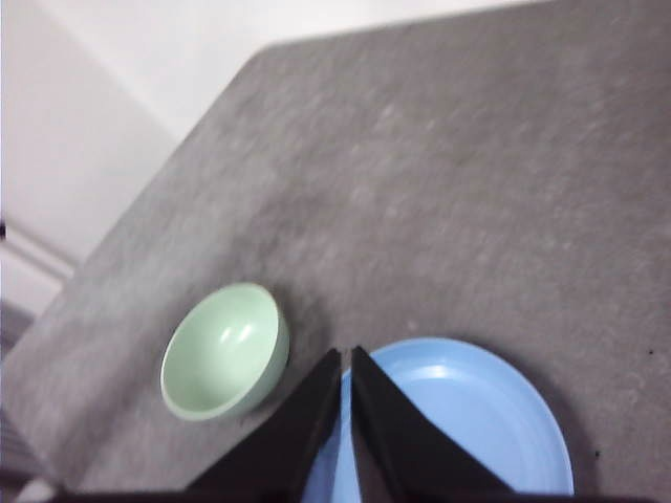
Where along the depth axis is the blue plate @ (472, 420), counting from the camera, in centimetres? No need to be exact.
35 centimetres.

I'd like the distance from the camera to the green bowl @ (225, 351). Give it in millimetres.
508 millimetres.

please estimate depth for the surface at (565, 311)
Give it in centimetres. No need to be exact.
37 centimetres.

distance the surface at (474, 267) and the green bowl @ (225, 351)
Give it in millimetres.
274 millimetres.

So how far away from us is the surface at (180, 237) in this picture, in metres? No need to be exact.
0.70 metres.

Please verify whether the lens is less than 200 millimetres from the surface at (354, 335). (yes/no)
No.

